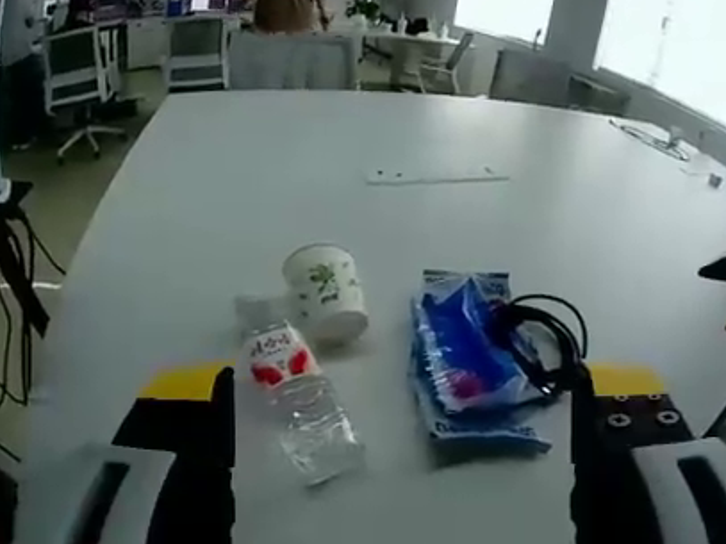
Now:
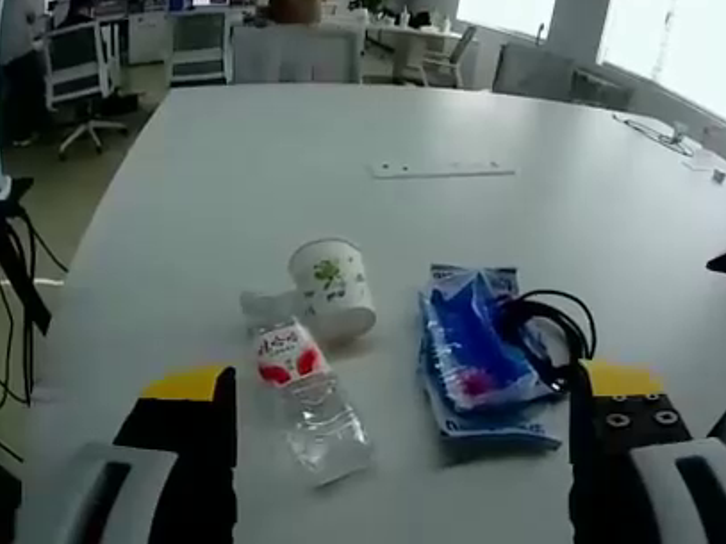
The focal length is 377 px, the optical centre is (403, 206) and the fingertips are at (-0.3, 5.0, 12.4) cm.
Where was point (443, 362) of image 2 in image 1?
[433, 366]
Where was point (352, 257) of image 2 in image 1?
[346, 262]
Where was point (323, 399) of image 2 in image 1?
[313, 400]
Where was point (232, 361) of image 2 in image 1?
[230, 361]
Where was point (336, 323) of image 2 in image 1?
[328, 326]
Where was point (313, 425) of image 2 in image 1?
[303, 425]
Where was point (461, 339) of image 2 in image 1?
[451, 343]
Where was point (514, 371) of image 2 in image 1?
[503, 375]
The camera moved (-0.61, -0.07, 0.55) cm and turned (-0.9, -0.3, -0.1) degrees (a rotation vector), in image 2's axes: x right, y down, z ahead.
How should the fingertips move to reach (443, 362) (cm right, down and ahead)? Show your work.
Same point in image 1: (433, 366)
Lens distortion: small
Without the rotation = (433, 366) rotated by (0.9, 0.3, 0.1) degrees = (435, 359)
Disparity in x = 435 - 443 = -8 px, too small to triangulate
Depth ~ 29.7 cm
Right of the camera ~ 3.3 cm
Down from the camera ~ 13.2 cm
Offset = (right, down, depth) - fingertips = (3.3, 13.2, 29.7) - (-0.3, 5.0, 12.4) = (3.6, 8.2, 17.3) cm
Would the fingertips close on that exact spot? no
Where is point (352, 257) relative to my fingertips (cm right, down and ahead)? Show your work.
Same point in image 1: (346, 262)
Lens distortion: small
Without the rotation = (346, 262) rotated by (0.9, 0.3, 0.1) degrees = (348, 256)
Disparity in x = 348 - 352 = -4 px, too small to triangulate
Depth ~ 34.7 cm
Right of the camera = (x - centre x) * depth / focal length = (352 - 403) * 34.7 / 377 = -4.7 cm
Down from the camera = (y - centre y) * depth / focal length = (257 - 206) * 34.7 / 377 = 4.7 cm
Offset = (right, down, depth) - fingertips = (-4.7, 4.7, 34.7) - (-0.3, 5.0, 12.4) = (-4.4, -0.3, 22.3) cm
Would the fingertips close on that exact spot? no
